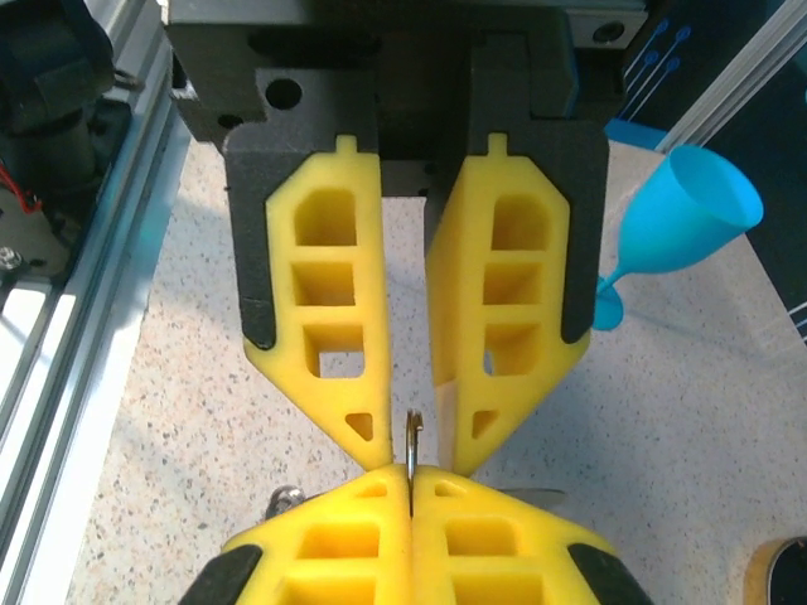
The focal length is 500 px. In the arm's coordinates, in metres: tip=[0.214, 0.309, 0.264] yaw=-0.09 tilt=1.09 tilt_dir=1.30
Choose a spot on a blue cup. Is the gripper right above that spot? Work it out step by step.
Blue cup: at (687, 208)
Going straight down, the gripper lands at: (275, 595)
Offset right in the picture ≈ 0.243 m
Offset up in the picture ≈ 0.236 m
Picture right, in the arm's axes = (cos(yaw), sin(yaw)) = (cos(-0.09), sin(-0.09)) = (0.996, -0.090)
Picture up, in the arm's axes = (-sin(yaw), cos(yaw)) = (0.090, 0.996)
Move = offset right × picture right + offset up × picture up = 0.243 × (0.996, -0.090) + 0.236 × (0.090, 0.996) = (0.263, 0.213) m
Goal = tip + move = (0.214, 0.309) + (0.263, 0.213) = (0.477, 0.522) m
Distance to move = √(0.263² + 0.213²) = 0.338 m
Lined up (within 0.02 m)? 0.338 ≥ 0.02, so no
